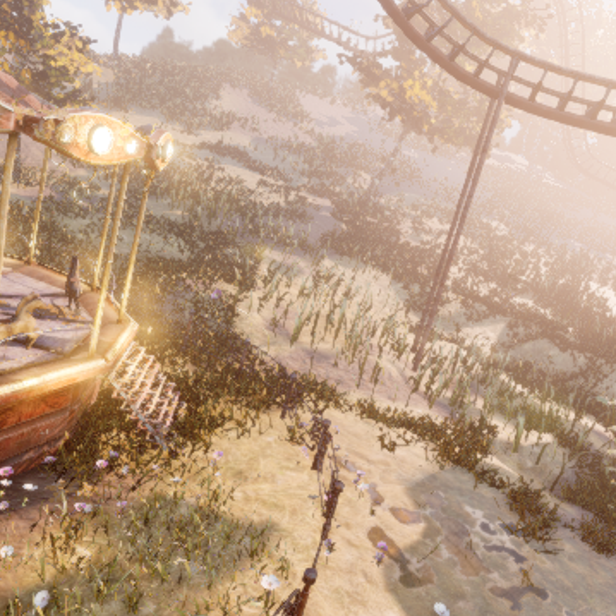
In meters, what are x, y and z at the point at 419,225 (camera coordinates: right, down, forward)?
(7.87, -5.75, 37.45)

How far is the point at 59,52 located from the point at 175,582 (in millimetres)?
21007

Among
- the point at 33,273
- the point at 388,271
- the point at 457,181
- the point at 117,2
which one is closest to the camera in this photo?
the point at 33,273

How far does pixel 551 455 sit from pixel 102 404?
10828mm

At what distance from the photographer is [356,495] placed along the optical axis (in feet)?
32.3

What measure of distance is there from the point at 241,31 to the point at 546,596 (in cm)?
5507

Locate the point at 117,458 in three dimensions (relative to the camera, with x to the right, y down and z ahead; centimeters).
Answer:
(-302, 243, 927)

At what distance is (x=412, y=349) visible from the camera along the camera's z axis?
18665mm

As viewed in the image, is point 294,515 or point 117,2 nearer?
point 294,515

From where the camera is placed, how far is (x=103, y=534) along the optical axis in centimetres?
796

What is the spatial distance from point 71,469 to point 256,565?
3.73 meters

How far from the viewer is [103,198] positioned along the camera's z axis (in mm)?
23893

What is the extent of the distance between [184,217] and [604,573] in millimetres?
21143

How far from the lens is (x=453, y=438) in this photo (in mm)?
13125

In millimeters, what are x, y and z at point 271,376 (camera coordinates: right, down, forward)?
(-827, 1681, 13750)

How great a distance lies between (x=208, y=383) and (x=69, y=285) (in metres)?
3.54

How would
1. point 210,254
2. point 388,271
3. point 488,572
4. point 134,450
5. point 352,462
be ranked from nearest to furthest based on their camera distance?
1. point 488,572
2. point 134,450
3. point 352,462
4. point 210,254
5. point 388,271

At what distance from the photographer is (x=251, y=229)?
2639cm

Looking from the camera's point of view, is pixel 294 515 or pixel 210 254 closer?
pixel 294 515

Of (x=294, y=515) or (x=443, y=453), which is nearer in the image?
(x=294, y=515)

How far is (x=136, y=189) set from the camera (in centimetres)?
2671

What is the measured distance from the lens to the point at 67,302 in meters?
11.9

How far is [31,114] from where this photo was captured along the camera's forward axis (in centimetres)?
667
